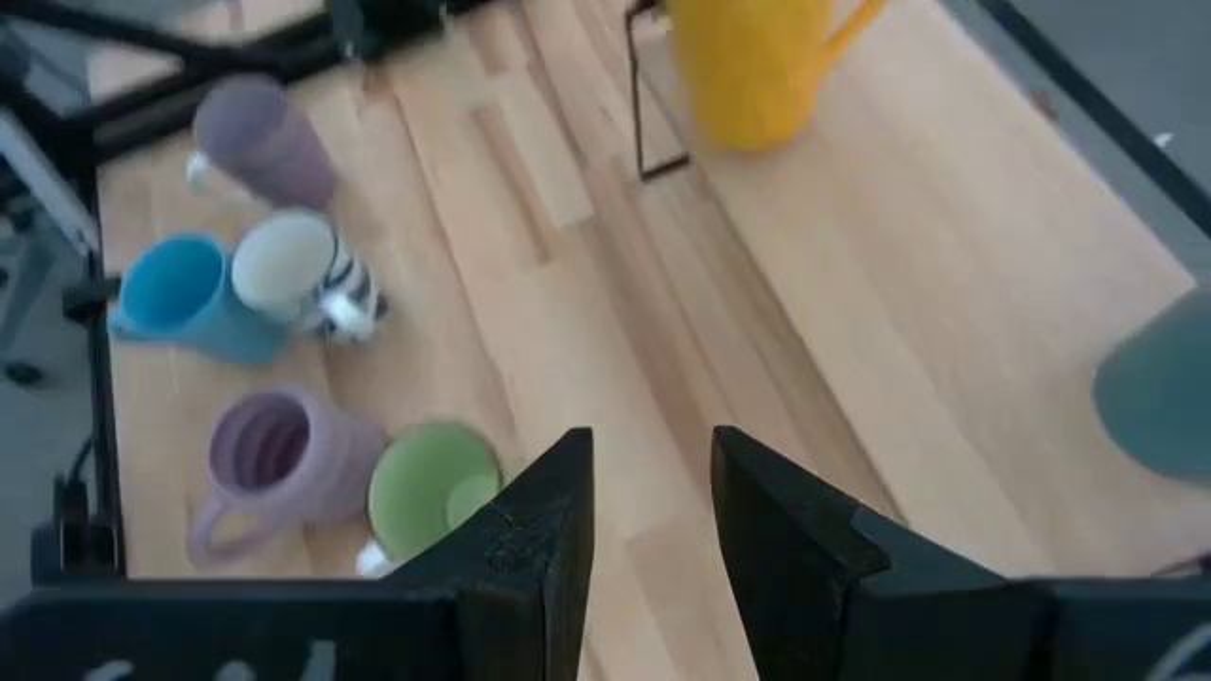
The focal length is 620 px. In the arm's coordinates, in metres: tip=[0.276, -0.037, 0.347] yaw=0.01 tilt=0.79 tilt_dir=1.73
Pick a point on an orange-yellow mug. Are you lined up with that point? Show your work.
Orange-yellow mug: pixel (759, 50)
Where the gripper would land if lowered straight down: (693, 577)
Gap right in the image ≈ 0.050 m
Gap up in the image ≈ 0.225 m
Image right, in the arm's axes = (cos(yaw), sin(yaw)) = (cos(0.01), sin(0.01)) = (1.000, 0.010)
Image up, in the arm's axes = (-sin(yaw), cos(yaw)) = (-0.010, 1.000)
Move = gap right · image right + gap up · image up = 0.050 · (1.000, 0.010) + 0.225 · (-0.010, 1.000) = (0.048, 0.226) m
New position = tip + move = (0.276, -0.037) + (0.048, 0.226) = (0.324, 0.189) m
Distance to move = √(0.048² + 0.226²) = 0.231 m
Lined up (within 0.02 m)? 0.231 ≥ 0.02, so no
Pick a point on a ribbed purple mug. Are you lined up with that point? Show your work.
Ribbed purple mug: pixel (279, 447)
Where the gripper would land if lowered straight down: (693, 577)
Gap right in the image ≈ -0.305 m
Gap up in the image ≈ 0.092 m
Image right, in the arm's axes = (cos(yaw), sin(yaw)) = (cos(0.01), sin(0.01)) = (1.000, 0.010)
Image up, in the arm's axes = (-sin(yaw), cos(yaw)) = (-0.010, 1.000)
Move = gap right · image right + gap up · image up = -0.305 · (1.000, 0.010) + 0.092 · (-0.010, 1.000) = (-0.306, 0.089) m
New position = tip + move = (0.276, -0.037) + (-0.306, 0.089) = (-0.030, 0.052) m
Distance to move = √((-0.306)² + 0.089²) = 0.319 m
Lined up (within 0.02 m)? 0.319 ≥ 0.02, so no
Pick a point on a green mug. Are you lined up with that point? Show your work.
Green mug: pixel (436, 481)
Where the gripper would land if lowered straight down: (693, 577)
Gap right in the image ≈ -0.176 m
Gap up in the image ≈ 0.063 m
Image right, in the arm's axes = (cos(yaw), sin(yaw)) = (cos(0.01), sin(0.01)) = (1.000, 0.010)
Image up, in the arm's axes = (-sin(yaw), cos(yaw)) = (-0.010, 1.000)
Move = gap right · image right + gap up · image up = -0.176 · (1.000, 0.010) + 0.063 · (-0.010, 1.000) = (-0.177, 0.061) m
New position = tip + move = (0.276, -0.037) + (-0.177, 0.061) = (0.099, 0.024) m
Distance to move = √((-0.177)² + 0.061²) = 0.187 m
Lined up (within 0.02 m)? 0.187 ≥ 0.02, so no
